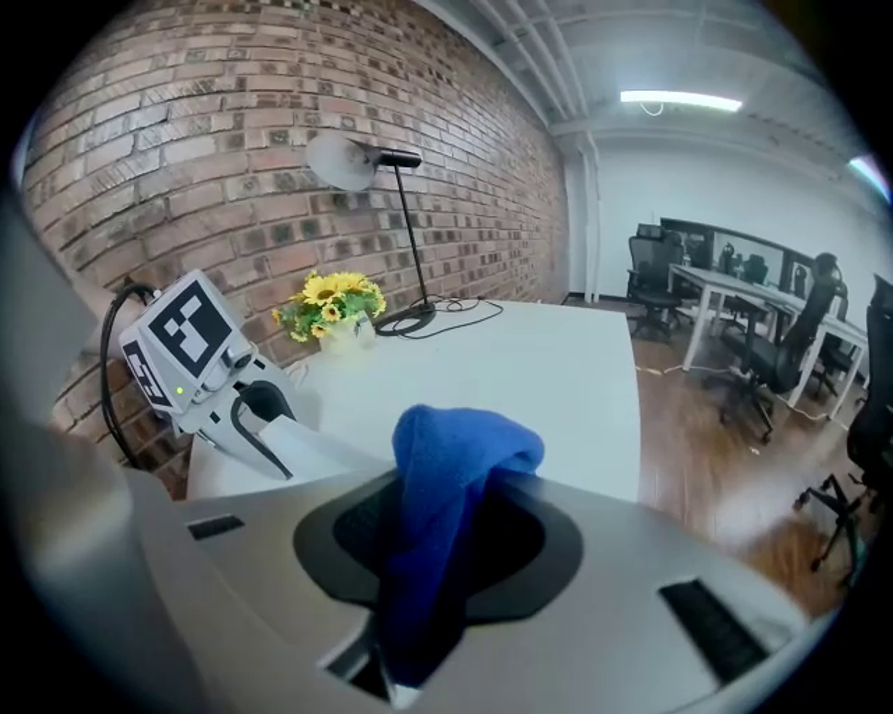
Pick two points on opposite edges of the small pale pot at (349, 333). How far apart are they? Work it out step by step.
Actual size ≈ 12.3 cm
Edge pixels: (319, 342), (374, 331)
Size in the image = √((374 − 319)² + (342 − 331)²) = 56 px
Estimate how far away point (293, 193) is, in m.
0.344
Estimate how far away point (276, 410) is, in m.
0.193
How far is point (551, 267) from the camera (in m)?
2.063
